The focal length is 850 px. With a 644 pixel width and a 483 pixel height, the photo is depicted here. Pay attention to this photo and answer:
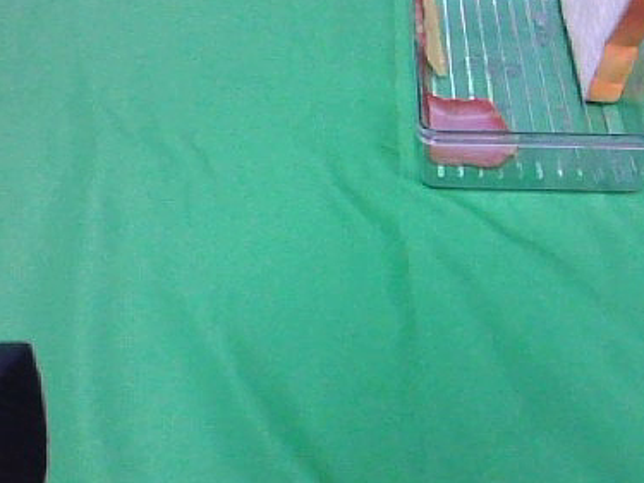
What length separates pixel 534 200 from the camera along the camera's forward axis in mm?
455

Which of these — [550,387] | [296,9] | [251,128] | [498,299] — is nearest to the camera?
[550,387]

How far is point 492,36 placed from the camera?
53.1cm

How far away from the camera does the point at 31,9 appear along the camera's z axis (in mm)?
544

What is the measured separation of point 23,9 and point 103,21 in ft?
0.18

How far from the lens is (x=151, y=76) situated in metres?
0.51

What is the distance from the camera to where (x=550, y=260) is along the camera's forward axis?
0.43 metres

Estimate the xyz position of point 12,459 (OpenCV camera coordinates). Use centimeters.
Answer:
(-3.9, 2.8, 11.3)

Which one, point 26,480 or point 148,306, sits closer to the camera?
point 26,480

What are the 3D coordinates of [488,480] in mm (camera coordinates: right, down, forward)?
(71, 101, 369)

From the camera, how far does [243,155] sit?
47.4 cm

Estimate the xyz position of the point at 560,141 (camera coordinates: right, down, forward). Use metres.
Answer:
(0.123, -0.051, 0.431)

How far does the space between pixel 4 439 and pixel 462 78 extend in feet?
1.43

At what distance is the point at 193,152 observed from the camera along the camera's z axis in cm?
47.5

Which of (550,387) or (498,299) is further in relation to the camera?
(498,299)

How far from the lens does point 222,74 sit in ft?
1.68

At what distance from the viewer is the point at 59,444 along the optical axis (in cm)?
37.9

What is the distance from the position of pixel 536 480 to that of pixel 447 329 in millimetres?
79

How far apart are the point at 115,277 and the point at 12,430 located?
32.0cm

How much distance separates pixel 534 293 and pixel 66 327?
8.94 inches

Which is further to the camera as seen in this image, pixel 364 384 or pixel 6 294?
pixel 6 294

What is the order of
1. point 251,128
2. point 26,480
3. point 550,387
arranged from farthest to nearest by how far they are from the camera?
point 251,128 > point 550,387 > point 26,480

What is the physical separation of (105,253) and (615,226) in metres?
0.27
